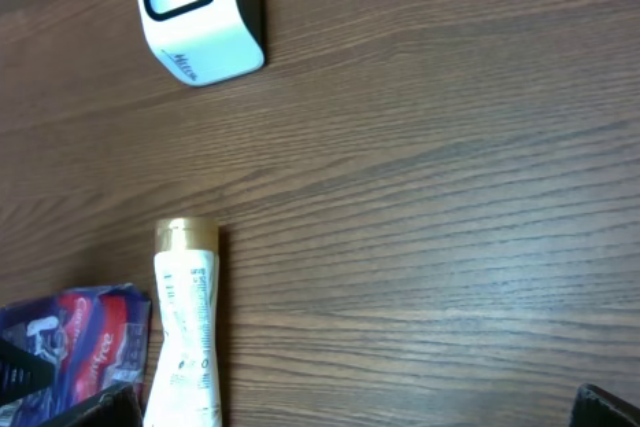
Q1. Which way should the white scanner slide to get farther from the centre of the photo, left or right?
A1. Left.

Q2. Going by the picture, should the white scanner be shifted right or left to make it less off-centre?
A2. Right.

